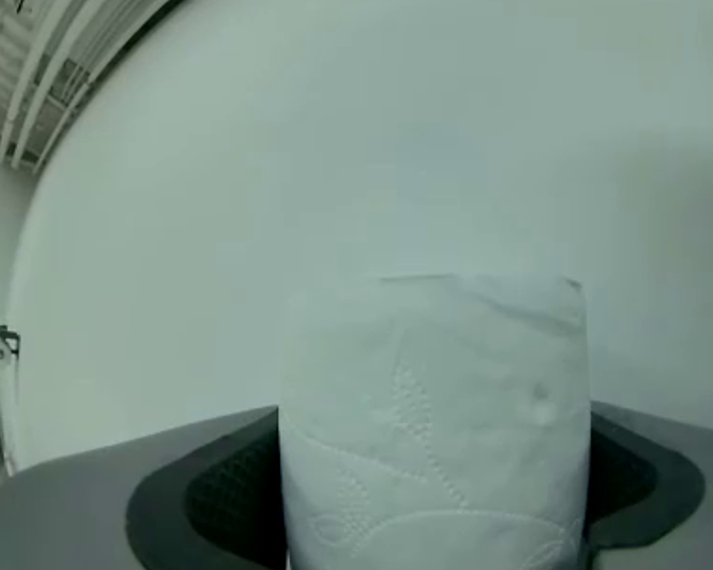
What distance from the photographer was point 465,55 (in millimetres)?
172

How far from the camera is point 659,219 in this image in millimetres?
97

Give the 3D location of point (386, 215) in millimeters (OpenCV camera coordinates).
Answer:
(18, -44, 175)

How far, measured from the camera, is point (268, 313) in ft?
0.674

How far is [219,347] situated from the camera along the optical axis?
0.225 metres

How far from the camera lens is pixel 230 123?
295 millimetres

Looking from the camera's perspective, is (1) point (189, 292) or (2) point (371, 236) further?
(1) point (189, 292)

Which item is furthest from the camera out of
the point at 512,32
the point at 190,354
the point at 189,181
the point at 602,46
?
the point at 189,181

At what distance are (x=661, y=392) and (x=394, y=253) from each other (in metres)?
0.171

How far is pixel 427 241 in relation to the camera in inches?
6.25

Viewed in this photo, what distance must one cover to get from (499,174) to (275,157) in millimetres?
187

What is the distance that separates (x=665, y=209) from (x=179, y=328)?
378mm

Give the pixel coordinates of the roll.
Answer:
(439, 488)

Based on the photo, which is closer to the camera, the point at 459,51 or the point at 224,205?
the point at 459,51

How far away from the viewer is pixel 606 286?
0.358 feet

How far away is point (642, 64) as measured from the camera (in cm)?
10.3

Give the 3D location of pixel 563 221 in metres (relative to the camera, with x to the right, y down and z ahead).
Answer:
(0.110, -0.035, 0.124)

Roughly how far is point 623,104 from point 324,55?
0.909ft
